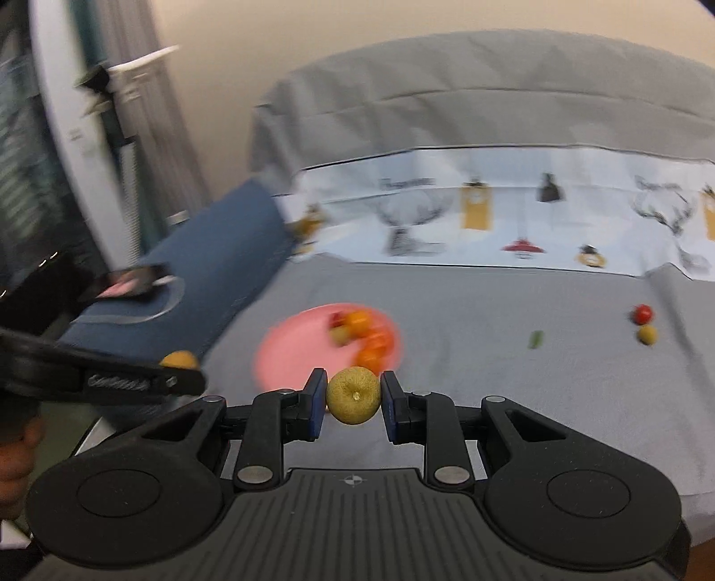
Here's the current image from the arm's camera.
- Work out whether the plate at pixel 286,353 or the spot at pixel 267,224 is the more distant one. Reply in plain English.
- The spot at pixel 267,224 is the more distant one.
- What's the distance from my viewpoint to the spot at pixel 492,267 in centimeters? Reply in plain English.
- Roughly 55.8 cm from the viewpoint.
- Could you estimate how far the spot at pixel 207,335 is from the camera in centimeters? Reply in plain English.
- Roughly 49.1 cm from the viewpoint.
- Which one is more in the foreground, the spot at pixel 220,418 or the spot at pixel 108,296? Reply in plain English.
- It looks like the spot at pixel 220,418 is nearer.
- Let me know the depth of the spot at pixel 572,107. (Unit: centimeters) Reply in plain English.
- Roughly 51.8 cm from the viewpoint.
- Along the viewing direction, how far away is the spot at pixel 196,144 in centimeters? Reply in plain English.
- Maybe 103.1 cm.
